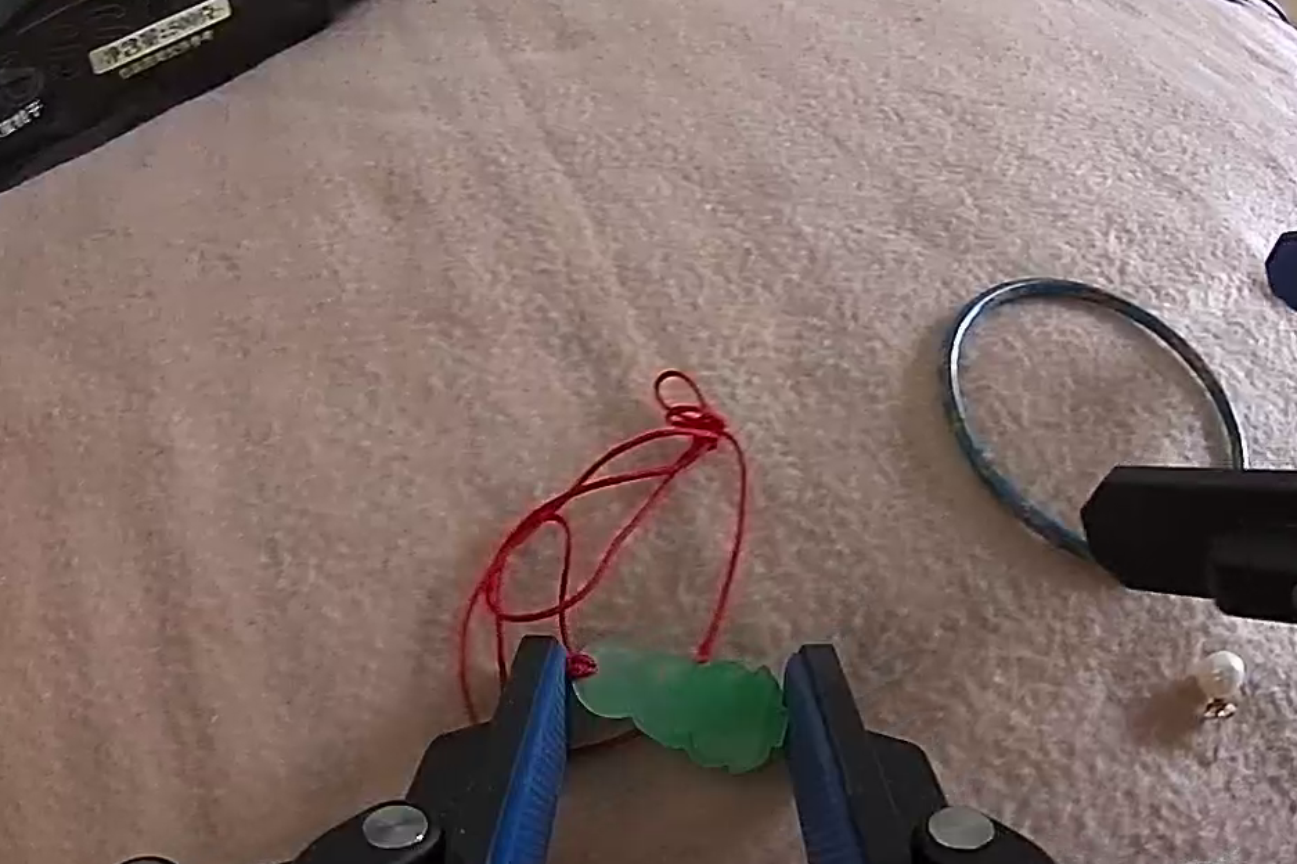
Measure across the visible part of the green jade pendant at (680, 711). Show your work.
Real span ≈ 1.3 cm
Endpoints: (671, 749), (693, 659)
Span in the image = sqrt((693 - 671)^2 + (749 - 659)^2) = 93 px
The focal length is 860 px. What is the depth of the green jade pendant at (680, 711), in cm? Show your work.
Depth = focal length * real span / span in the image = 860 * 1.3 / 93 = 12.0 cm
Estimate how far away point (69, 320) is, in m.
0.158
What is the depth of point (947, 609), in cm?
13.0
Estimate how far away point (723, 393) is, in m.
0.153
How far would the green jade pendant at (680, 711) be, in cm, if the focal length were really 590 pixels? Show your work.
Depth = focal length * real span / span in the image = 590 * 1.3 / 93 = 8.2 cm
